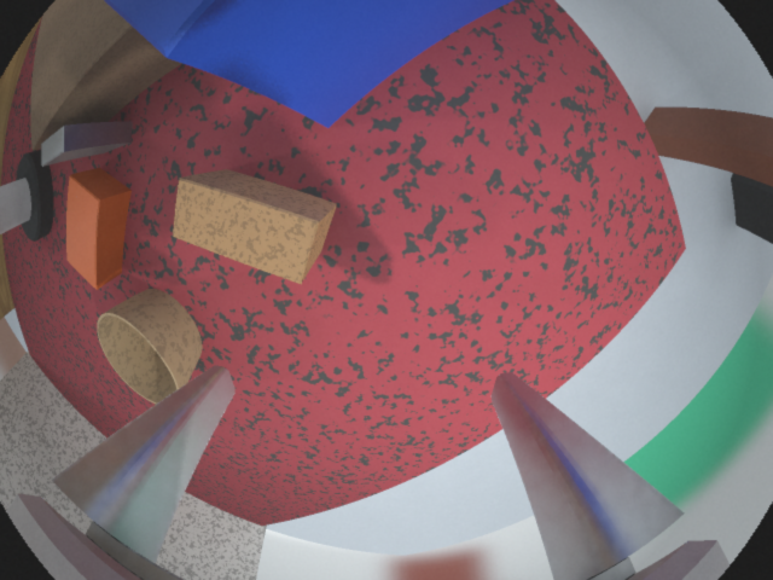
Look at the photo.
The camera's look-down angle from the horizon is 63 degrees.
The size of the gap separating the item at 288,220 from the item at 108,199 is 75mm.
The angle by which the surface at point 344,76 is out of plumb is 0 degrees.
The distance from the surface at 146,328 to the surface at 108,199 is 81mm.
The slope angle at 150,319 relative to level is 83 degrees.
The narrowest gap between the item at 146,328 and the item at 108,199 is 20mm.
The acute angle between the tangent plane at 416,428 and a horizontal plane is 0 degrees.
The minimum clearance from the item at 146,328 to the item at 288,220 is 69mm.
